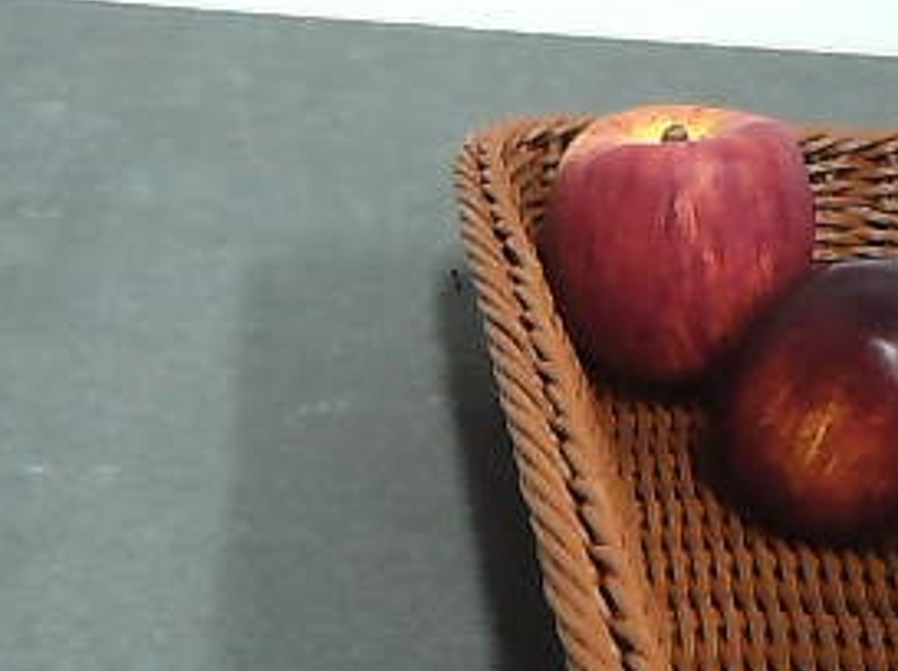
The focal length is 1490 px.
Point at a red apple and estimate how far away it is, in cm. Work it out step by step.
Position in the image: (679, 215)
Edge pixels: (677, 106), (677, 383)
Apparent size = 383 - 106 = 277 px
Real size: about 7.4 cm
Depth = focal length * real size / apparent size = 1490 * 7.4 / 277 = 39.8 cm
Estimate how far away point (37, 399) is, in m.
0.396
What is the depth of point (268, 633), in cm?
32.2
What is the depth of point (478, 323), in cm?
45.3
